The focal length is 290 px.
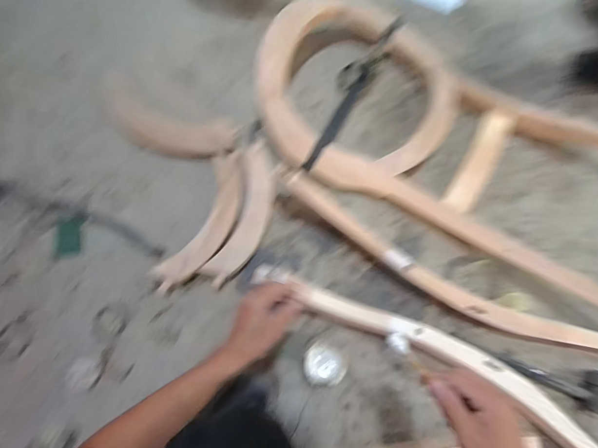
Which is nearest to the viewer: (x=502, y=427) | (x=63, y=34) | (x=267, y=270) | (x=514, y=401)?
(x=502, y=427)

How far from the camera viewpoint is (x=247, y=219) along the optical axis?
2.133 ft

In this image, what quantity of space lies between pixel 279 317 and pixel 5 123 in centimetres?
87.5

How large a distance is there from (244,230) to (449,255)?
18.31 inches

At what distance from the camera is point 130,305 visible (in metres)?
0.624

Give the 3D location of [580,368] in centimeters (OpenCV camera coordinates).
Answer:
(63.1, 32.5, 65.2)

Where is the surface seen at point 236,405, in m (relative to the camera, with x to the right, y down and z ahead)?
(-0.124, 0.359, 0.574)

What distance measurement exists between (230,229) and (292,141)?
235mm

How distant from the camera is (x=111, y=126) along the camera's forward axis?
0.724 meters

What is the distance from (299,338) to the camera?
24.64 inches

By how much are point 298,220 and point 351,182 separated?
150 millimetres

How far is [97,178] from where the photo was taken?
2.312ft

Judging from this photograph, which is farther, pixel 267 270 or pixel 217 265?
pixel 217 265

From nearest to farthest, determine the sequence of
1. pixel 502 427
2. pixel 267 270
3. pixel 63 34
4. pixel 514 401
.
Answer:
pixel 502 427
pixel 267 270
pixel 514 401
pixel 63 34

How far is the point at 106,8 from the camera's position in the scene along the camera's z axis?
785 millimetres

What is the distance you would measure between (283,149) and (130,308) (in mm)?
475

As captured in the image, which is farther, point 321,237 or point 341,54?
point 341,54

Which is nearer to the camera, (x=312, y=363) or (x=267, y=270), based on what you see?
(x=267, y=270)

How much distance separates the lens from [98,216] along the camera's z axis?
2.222 ft

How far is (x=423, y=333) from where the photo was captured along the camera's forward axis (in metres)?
0.567

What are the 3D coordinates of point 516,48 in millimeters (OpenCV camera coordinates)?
(620, -501, 829)

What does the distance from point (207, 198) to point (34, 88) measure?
718 mm

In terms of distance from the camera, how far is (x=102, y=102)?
70.4 cm
